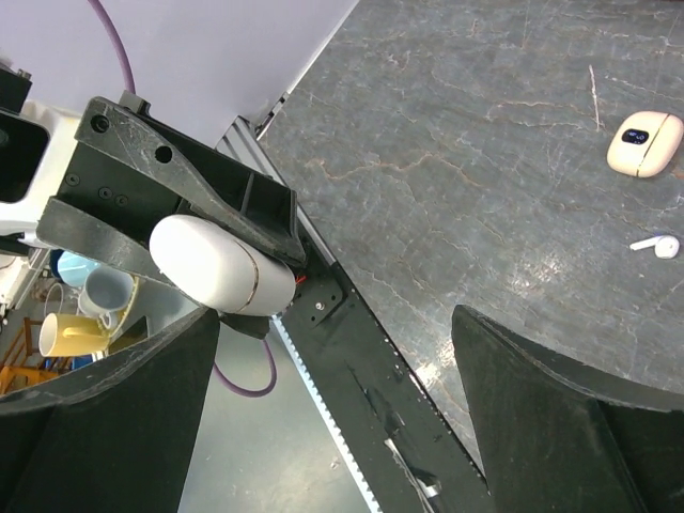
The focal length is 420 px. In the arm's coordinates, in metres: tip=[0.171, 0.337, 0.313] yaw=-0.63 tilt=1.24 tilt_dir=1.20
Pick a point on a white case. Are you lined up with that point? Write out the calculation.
White case: pixel (222, 265)
Where the gripper would land if lowered straight down: (530, 353)
Error right in the image ≈ -0.020 m
Error up in the image ≈ 0.014 m
Image right, in the arm's axes = (cos(yaw), sin(yaw)) = (cos(-0.63), sin(-0.63)) = (0.808, -0.589)
Image up, in the arm's axes = (-sin(yaw), cos(yaw)) = (0.589, 0.808)
Move = error right * image right + error up * image up = -0.020 * (0.808, -0.589) + 0.014 * (0.589, 0.808) = (-0.008, 0.023) m
Goal = tip + move = (0.171, 0.337) + (-0.008, 0.023) = (0.163, 0.360) m
Distance to move = sqrt((-0.008)^2 + 0.023^2) = 0.024 m
Lined up (within 0.02 m)? 0.024 >= 0.02, so no
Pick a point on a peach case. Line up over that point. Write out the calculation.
Peach case: pixel (644, 143)
Where the gripper would land if lowered straight down: (530, 353)
Error right in the image ≈ 0.116 m
Error up in the image ≈ 0.160 m
Image right, in the arm's axes = (cos(yaw), sin(yaw)) = (cos(-0.63), sin(-0.63)) = (0.808, -0.589)
Image up, in the arm's axes = (-sin(yaw), cos(yaw)) = (0.589, 0.808)
Move = error right * image right + error up * image up = 0.116 * (0.808, -0.589) + 0.160 * (0.589, 0.808) = (0.188, 0.061) m
Goal = tip + move = (0.171, 0.337) + (0.188, 0.061) = (0.359, 0.398) m
Distance to move = sqrt(0.188^2 + 0.061^2) = 0.198 m
Lined up before moving (within 0.02 m)? 0.198 >= 0.02, so no
